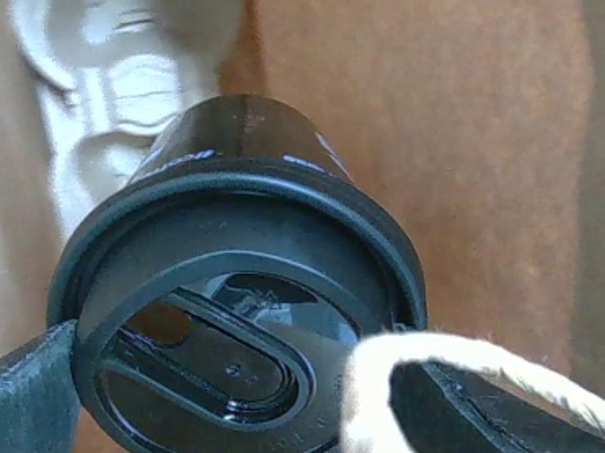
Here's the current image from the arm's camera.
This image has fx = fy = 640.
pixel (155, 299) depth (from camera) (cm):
12.4
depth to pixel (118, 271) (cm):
12.9
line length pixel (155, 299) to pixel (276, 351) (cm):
2.9
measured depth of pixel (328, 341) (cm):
13.6
